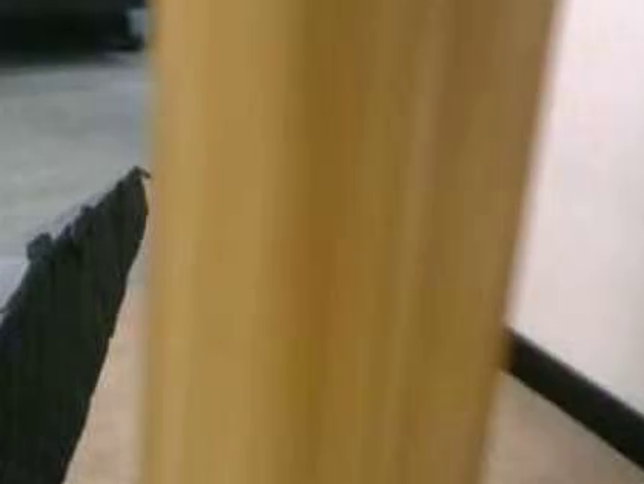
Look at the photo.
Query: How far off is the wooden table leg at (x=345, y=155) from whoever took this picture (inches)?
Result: 22 inches
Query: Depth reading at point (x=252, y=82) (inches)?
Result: 19 inches
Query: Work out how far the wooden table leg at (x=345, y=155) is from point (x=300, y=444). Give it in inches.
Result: 8 inches
